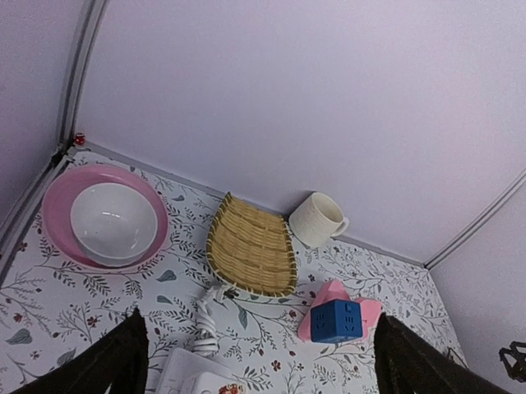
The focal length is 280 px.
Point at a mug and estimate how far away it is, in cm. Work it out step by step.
Position in the image: (316, 221)
Opposite edges: (301, 203), (331, 237)
Apparent span = √((331 − 301)² + (237 − 203)²) = 45 px
Actual span ≈ 9.9 cm
Distance = focal length × actual span ÷ apparent span = 280 × 9.9 ÷ 45 = 61.6 cm
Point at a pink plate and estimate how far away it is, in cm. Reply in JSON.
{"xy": [64, 189], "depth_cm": 35.2}
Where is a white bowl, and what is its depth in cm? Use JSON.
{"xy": [113, 221], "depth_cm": 35.7}
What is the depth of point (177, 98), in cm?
45.6
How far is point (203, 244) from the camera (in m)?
0.461
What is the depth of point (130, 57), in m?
0.397
